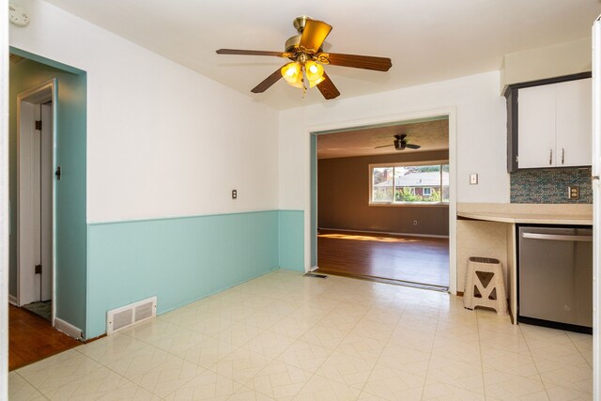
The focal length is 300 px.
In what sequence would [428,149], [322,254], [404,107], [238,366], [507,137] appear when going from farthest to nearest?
1. [428,149]
2. [322,254]
3. [404,107]
4. [507,137]
5. [238,366]

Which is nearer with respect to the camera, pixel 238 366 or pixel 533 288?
pixel 238 366

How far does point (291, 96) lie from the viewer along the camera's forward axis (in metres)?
3.81

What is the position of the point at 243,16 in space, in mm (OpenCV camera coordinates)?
(-411, -1330, 2141)

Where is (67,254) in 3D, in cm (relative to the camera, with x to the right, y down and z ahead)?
(-185, 43, 234)

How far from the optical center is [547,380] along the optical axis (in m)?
1.73

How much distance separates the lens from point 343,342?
7.19 feet

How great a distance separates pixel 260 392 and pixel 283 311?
115cm

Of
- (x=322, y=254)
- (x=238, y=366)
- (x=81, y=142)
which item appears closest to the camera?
(x=238, y=366)

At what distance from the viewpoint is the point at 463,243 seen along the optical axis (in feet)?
10.5

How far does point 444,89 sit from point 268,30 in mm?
2132

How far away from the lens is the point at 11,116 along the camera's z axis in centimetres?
314

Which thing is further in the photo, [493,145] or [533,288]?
[493,145]

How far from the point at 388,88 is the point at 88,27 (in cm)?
295

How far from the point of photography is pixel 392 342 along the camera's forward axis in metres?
2.20

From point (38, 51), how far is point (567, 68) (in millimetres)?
4080

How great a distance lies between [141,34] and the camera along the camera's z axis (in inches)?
93.6

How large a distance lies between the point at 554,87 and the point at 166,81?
3.50 meters

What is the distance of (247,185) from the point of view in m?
3.81

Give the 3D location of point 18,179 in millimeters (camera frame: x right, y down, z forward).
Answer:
(-2739, -201, 2875)

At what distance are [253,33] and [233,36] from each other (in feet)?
0.56

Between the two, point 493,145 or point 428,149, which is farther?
point 428,149

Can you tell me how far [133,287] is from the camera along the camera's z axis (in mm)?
2484
